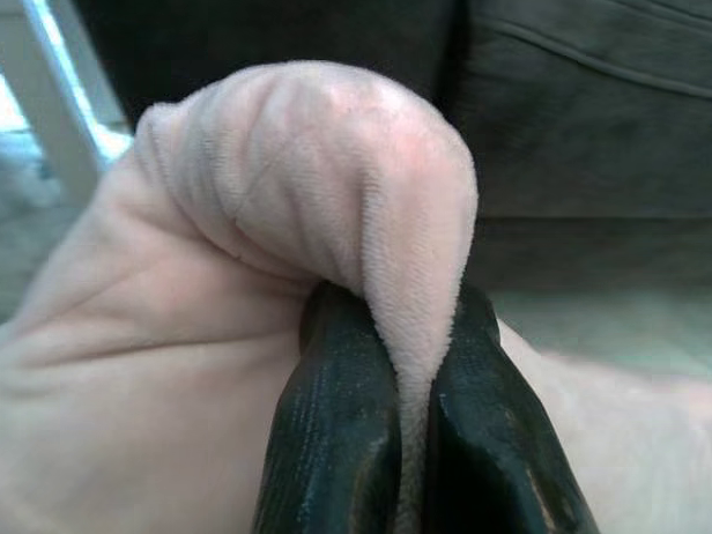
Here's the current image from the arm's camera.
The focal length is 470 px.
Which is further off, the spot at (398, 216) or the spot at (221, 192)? the spot at (221, 192)
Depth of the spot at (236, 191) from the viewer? 8.4 centimeters
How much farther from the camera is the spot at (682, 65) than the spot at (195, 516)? 18.2 centimeters
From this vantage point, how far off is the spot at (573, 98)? 28.3 centimeters
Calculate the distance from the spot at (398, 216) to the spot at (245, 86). 4.1 centimeters
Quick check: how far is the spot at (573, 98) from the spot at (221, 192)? 26.8 centimeters
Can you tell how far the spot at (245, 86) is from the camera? 8.5 centimeters
